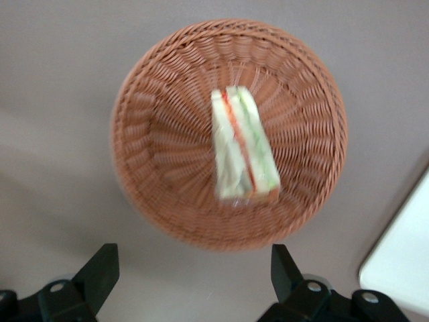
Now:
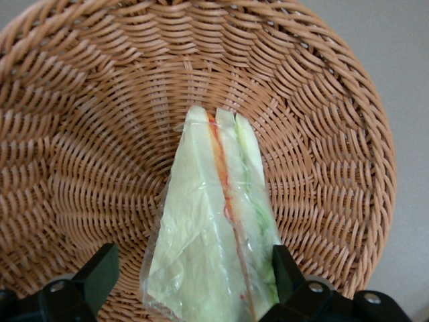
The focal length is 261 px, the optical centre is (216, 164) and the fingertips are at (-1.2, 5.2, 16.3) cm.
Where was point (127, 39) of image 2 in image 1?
[169, 70]
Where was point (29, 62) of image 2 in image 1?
[132, 99]
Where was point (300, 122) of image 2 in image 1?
[277, 75]
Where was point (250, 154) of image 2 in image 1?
[247, 106]
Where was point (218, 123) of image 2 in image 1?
[227, 95]
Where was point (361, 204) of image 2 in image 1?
[325, 110]
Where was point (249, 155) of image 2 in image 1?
[247, 107]
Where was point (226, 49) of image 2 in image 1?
[220, 53]
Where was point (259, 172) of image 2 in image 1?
[254, 114]
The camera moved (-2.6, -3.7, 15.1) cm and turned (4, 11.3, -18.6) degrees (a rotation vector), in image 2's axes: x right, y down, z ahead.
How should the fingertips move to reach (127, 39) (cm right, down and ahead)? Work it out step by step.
In image 1: (169, 70)
Lens distortion: small
With the camera's turn undone = (169, 70) rotated by (-4, -11.3, 18.6) degrees = (147, 68)
Shift in y = 68 - 39 = 29 px
Pixels from centre = 68 - 164 = -96 px
Depth = (focal length * move down - pixels from centre * move ahead) / shift = (261 * (-3.7) - (-96) * 15.1) / 29 = (-965.7 - (-1449.6)) / 29 = 483.9 / 29 = 16.7 cm
Right of the camera = (x - centre x) * depth / focal length = (127 - 216) * 16.7 / 261 = -5.7 cm
Down from the camera = (y - centre y) * depth / focal length = (39 - 164) * 16.7 / 261 = -8.0 cm
From the fingertips = (right, down, depth) - fingertips = (-5.7, -8.0, 16.7) - (-1.2, 5.2, 16.3) = (-4.5, -13.2, 0.4) cm
Between the fingers? no
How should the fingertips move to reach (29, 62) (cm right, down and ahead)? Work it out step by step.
In image 1: (132, 99)
Lens distortion: small
With the camera's turn undone = (132, 99) rotated by (-4, -11.3, 18.6) degrees = (99, 80)
Shift in x = 99 - 29 = 70 px
Pixels from centre = 99 - 216 = -117 px
Depth = (focal length * move right - pixels from centre * move ahead) / shift = (261 * (-2.6) - (-117) * 15.1) / 70 = (-678.6 - (-1766.7)) / 70 = 1088.1 / 70 = 15.5 cm
Right of the camera = (x - centre x) * depth / focal length = (29 - 216) * 15.5 / 261 = -11.1 cm
Down from the camera = (y - centre y) * depth / focal length = (62 - 164) * 15.5 / 261 = -6.1 cm
From the fingertips = (right, down, depth) - fingertips = (-11.1, -6.1, 15.5) - (-1.2, 5.2, 16.3) = (-9.9, -11.3, -0.8) cm
Between the fingers? no
